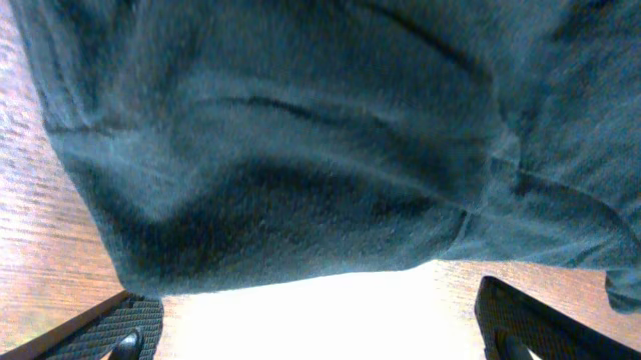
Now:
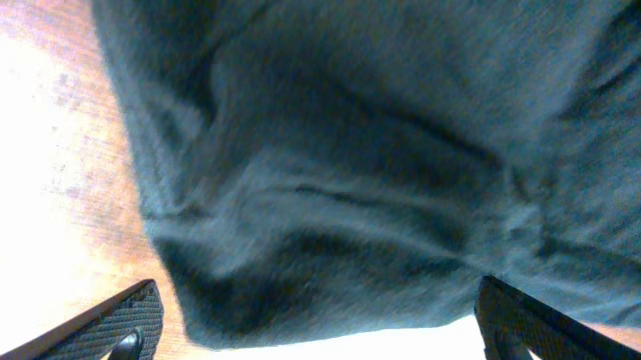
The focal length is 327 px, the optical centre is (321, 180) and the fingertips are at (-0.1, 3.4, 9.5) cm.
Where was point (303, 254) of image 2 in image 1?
[257, 187]
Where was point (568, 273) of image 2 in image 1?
[539, 213]
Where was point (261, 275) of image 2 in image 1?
[207, 212]
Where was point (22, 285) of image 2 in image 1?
out of view
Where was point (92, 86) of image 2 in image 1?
out of view
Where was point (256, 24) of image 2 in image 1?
out of view
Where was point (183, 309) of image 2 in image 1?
[109, 251]
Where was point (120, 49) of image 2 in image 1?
out of view
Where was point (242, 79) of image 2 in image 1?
out of view
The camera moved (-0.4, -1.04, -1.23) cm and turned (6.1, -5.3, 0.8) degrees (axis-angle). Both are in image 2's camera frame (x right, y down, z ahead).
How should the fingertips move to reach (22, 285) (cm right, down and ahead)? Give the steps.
Same point in image 1: out of view, so can't triangulate
Estimated depth ~ 10.1 cm
Right of the camera ~ -9.4 cm
Down from the camera ~ 3.3 cm
Offset = (right, down, depth) - fingertips = (-9.4, 3.3, 10.1) - (-0.1, 3.4, 9.5) = (-9.3, -0.1, 0.6) cm
Between the fingers? no
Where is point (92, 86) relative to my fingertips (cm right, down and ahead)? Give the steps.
Same point in image 1: out of view, so can't triangulate
Estimated depth ~ 8.0 cm
Right of the camera = (x - centre x) * depth / focal length = (92 - 321) * 8.0 / 327 = -5.6 cm
Down from the camera = (y - centre y) * depth / focal length = (86 - 180) * 8.0 / 327 = -2.3 cm
Offset = (right, down, depth) - fingertips = (-5.6, -2.3, 8.0) - (-0.1, 3.4, 9.5) = (-5.5, -5.7, -1.5) cm
Between the fingers? no
